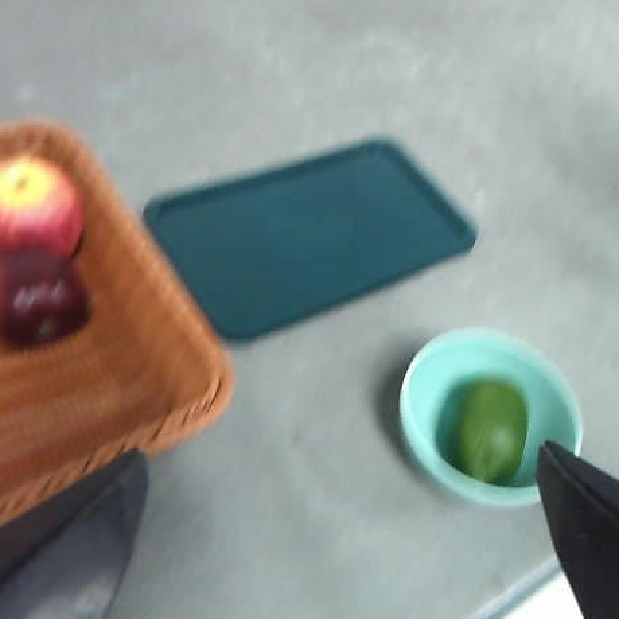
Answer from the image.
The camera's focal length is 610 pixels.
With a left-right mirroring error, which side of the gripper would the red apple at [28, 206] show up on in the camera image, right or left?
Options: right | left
right
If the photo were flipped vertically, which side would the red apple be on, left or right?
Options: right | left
left
